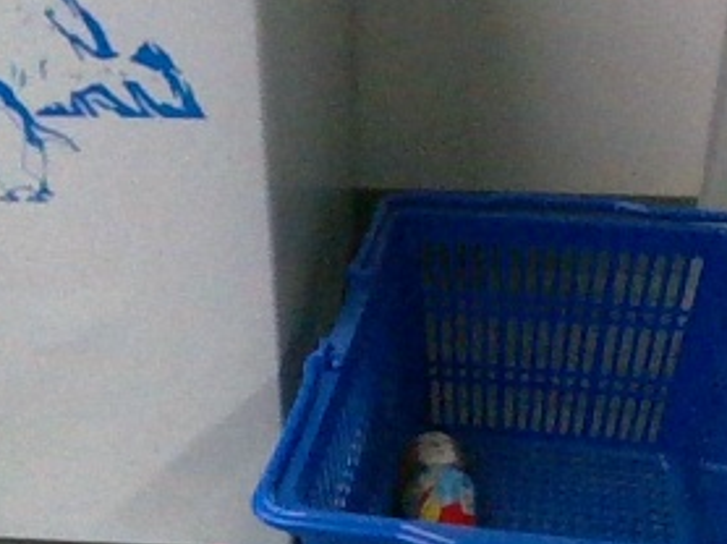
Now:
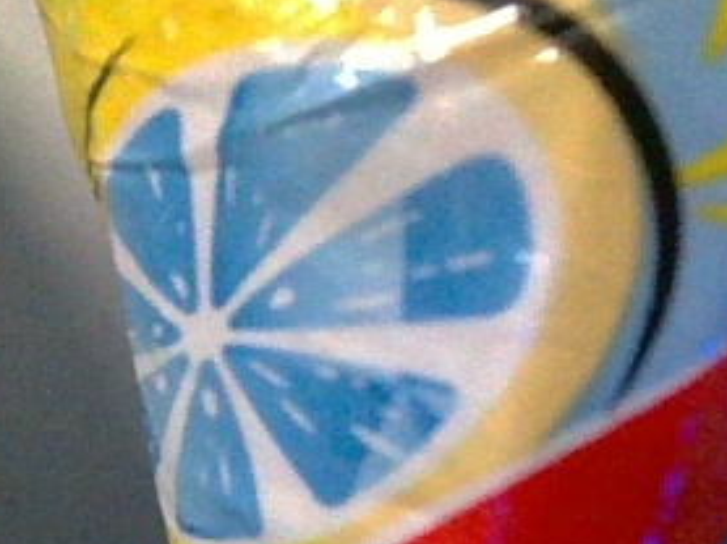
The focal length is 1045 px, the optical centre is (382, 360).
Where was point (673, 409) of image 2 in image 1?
out of view
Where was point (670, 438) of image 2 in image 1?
out of view
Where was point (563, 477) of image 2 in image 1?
out of view
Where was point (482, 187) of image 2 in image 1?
out of view
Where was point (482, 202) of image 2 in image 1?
out of view
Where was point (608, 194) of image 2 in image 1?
out of view
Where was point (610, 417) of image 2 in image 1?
out of view
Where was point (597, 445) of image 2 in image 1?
out of view
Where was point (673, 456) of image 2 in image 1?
out of view
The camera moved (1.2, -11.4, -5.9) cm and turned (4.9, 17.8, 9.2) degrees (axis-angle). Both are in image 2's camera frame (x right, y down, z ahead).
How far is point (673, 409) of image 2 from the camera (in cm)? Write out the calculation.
In image 1: out of view, so can't triangulate
Depth by eye: about 7.2 cm
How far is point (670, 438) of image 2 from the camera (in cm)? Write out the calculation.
In image 1: out of view, so can't triangulate
Depth by eye: about 7.2 cm
